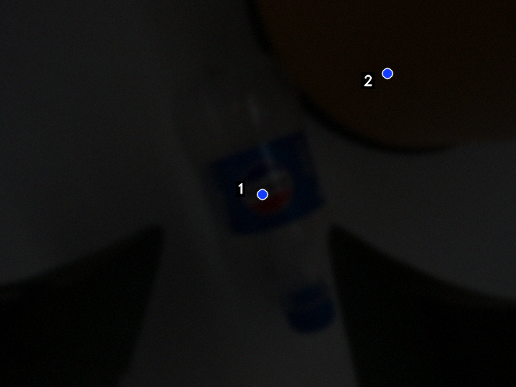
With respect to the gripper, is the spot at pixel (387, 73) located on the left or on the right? Right
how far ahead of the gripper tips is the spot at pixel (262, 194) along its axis 1 inch
